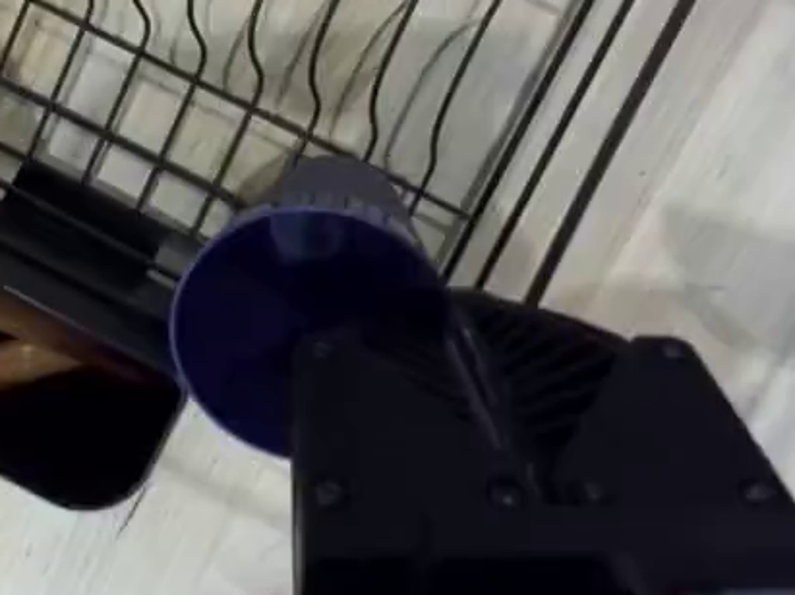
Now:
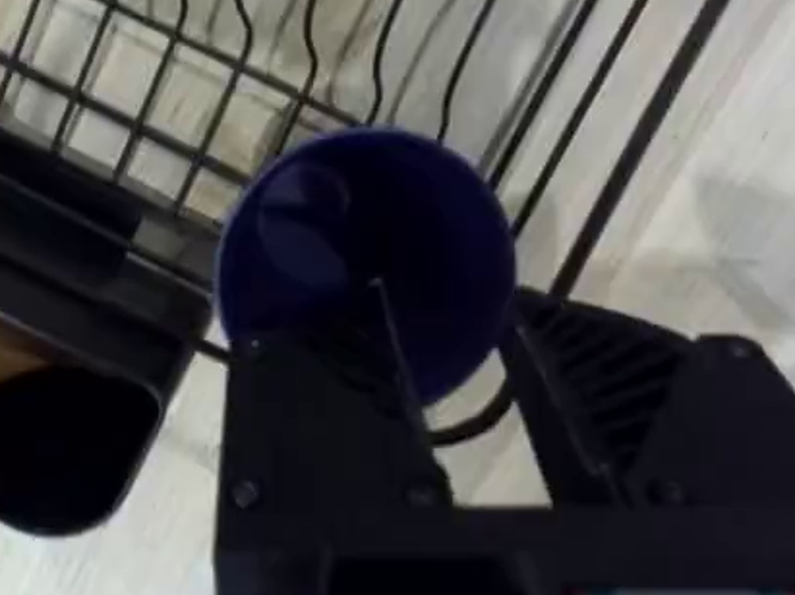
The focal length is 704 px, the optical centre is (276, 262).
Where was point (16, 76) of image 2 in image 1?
[53, 116]
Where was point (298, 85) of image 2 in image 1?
[303, 125]
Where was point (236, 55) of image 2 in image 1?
[249, 98]
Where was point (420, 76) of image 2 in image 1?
[412, 119]
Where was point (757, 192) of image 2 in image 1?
[718, 223]
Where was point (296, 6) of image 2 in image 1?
[301, 57]
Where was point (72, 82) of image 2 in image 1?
[103, 121]
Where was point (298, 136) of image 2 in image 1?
[303, 170]
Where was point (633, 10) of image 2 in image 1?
[595, 60]
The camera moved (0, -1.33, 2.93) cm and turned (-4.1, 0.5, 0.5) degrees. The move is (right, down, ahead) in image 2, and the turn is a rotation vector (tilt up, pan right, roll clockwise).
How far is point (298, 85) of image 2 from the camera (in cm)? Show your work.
Same point in image 1: (303, 125)
Lens distortion: small
Without the rotation = (303, 125) rotated by (4.1, -0.5, -0.5) degrees = (296, 72)
Parallax in y = 72 - 85 = -13 px
Pixels from centre = 72 - 262 = -190 px
Depth = (focal length · move down - pixels from centre · move ahead) / parallax = (704 · (-1.33) - (-190) · 2.93) / (-13) = (-936.32 - (-556.7)) / (-13) = -379.62 / (-13) = 29.2 cm
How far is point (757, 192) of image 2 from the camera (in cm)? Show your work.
Same point in image 1: (718, 223)
Lens distortion: small
Without the rotation = (718, 223) rotated by (4.1, -0.5, -0.5) degrees = (712, 169)
Parallax in x = 712 - 757 = -45 px
Pixels from centre = 712 - 276 = 436 px
Depth = (focal length · move right - pixels from centre · move ahead) / parallax = (704 · 0 - 436 · 2.93) / (-45) = (0 - 1277.48) / (-45) = -1277.48 / (-45) = 28.4 cm
